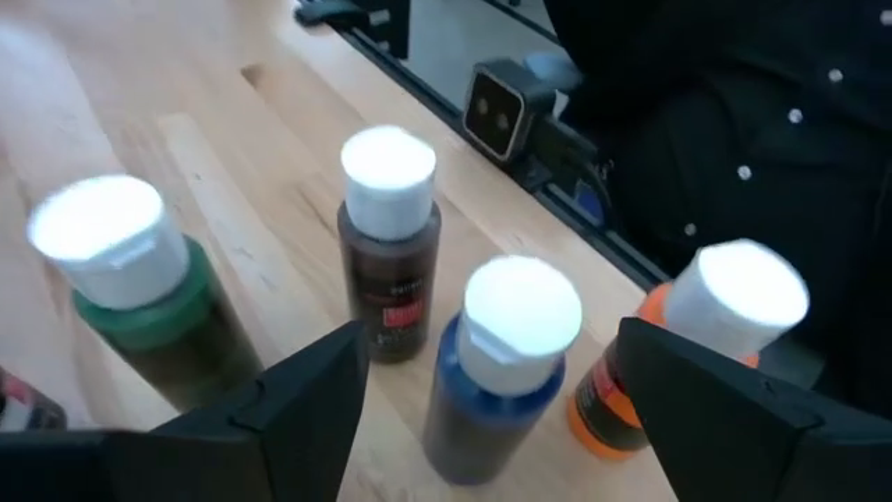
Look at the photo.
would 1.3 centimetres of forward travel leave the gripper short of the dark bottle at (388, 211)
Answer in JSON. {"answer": true}
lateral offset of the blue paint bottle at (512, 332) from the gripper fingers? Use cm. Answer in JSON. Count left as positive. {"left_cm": -0.3}
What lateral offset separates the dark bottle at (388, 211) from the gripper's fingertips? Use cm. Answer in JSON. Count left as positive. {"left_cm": 2.7}
